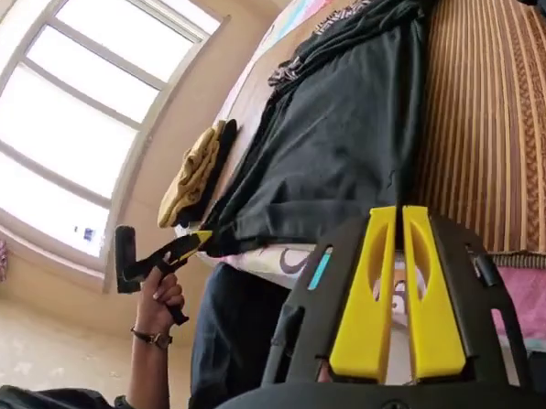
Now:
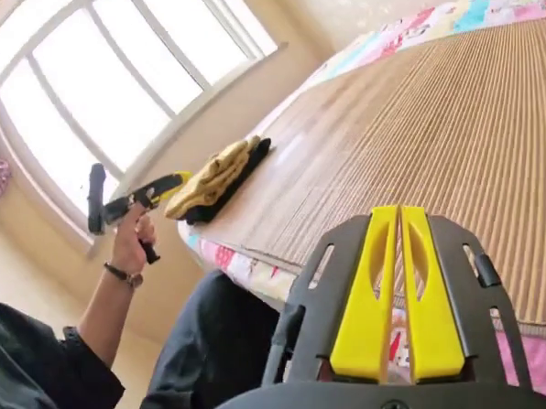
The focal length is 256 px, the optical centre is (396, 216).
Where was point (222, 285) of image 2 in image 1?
[227, 274]
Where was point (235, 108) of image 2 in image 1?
[196, 96]
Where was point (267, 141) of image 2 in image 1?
[233, 122]
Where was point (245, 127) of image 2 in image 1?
[209, 115]
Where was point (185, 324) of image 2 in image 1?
[206, 320]
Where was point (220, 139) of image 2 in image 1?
[188, 134]
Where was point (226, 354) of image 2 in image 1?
[249, 335]
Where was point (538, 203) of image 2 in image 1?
[496, 127]
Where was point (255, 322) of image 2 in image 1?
[266, 297]
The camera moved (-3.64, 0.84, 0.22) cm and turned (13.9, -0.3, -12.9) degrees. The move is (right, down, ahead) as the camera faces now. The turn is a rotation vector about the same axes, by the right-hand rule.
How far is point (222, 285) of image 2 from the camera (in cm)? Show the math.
In image 1: (227, 274)
Lens distortion: too large to triangulate
Depth by eye ≈ 46.7 cm
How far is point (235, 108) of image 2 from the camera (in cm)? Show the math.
In image 1: (196, 96)
Lens distortion: too large to triangulate
Depth by eye ≈ 149.2 cm
